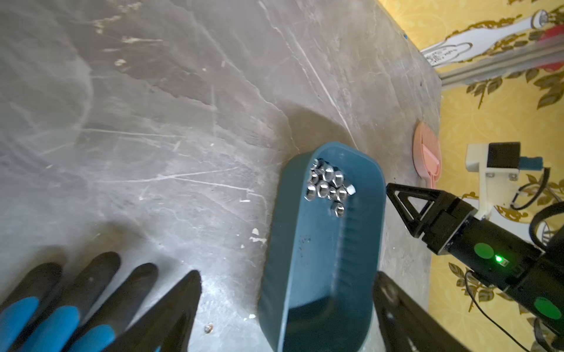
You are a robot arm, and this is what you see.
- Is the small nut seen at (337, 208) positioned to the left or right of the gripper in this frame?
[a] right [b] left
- a
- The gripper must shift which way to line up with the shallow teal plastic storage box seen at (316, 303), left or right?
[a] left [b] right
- b
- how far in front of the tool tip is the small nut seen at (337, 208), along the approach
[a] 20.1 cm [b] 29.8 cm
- a
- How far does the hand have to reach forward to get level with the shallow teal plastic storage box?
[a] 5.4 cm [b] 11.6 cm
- b
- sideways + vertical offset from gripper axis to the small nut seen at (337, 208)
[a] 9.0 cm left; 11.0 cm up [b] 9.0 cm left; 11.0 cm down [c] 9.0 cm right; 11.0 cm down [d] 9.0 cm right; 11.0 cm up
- c
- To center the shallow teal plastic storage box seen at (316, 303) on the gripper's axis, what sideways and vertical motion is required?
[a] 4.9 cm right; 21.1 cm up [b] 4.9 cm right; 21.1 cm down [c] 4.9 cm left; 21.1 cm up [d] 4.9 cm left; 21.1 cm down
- b
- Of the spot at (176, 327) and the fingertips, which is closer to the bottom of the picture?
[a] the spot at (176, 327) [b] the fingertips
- a
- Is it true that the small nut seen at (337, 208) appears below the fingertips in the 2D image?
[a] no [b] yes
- a
